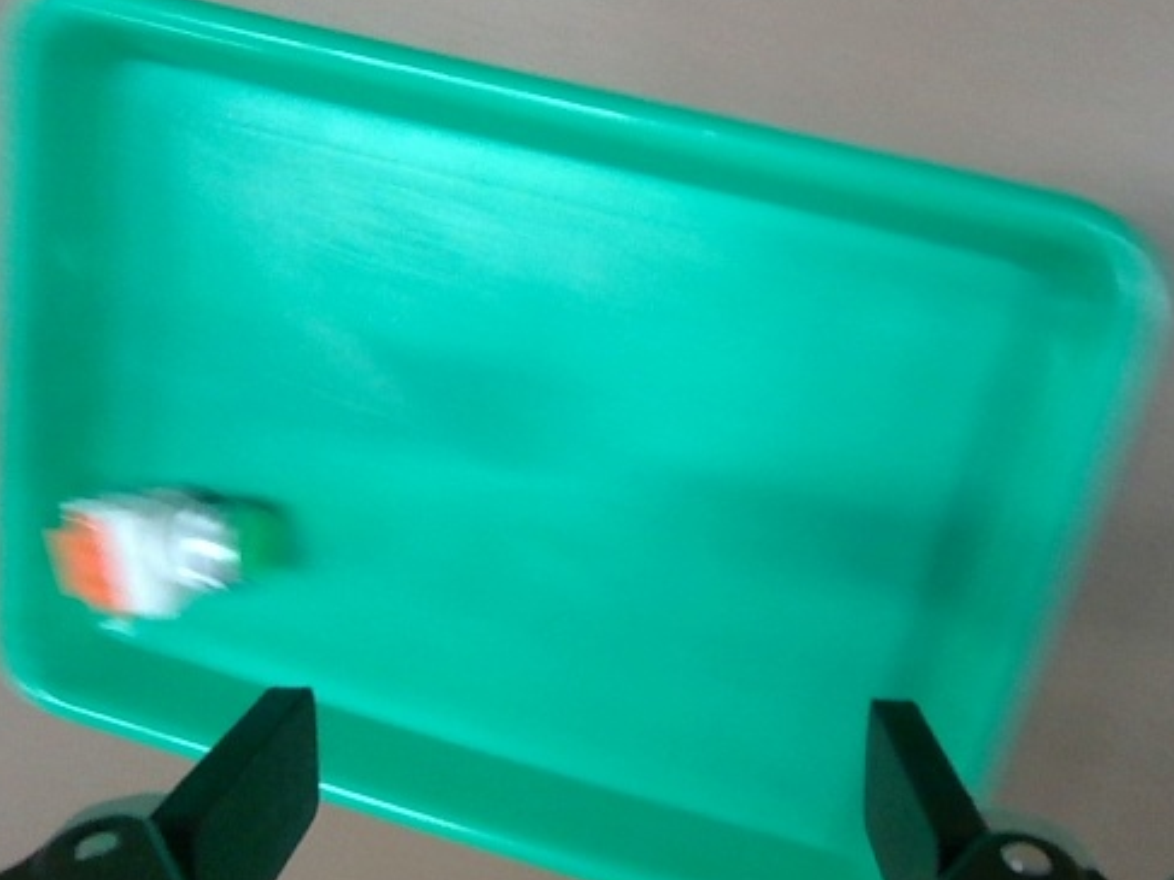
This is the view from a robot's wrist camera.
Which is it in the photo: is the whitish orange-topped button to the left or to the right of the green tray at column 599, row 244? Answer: left
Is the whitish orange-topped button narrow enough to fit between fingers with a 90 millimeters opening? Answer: yes
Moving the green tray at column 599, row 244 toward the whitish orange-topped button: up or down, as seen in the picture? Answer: down
